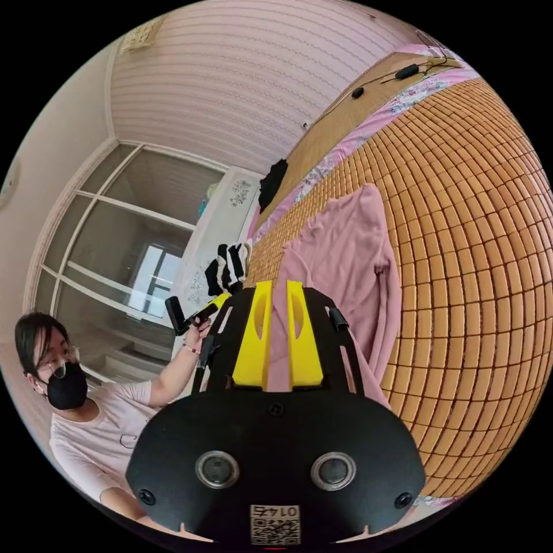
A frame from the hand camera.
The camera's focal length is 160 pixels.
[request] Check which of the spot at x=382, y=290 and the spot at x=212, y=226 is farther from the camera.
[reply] the spot at x=212, y=226
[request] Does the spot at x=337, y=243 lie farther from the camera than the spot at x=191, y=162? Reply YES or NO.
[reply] NO
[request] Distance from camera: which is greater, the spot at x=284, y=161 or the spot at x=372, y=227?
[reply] the spot at x=284, y=161
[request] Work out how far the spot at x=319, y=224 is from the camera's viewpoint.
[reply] 48.1 cm
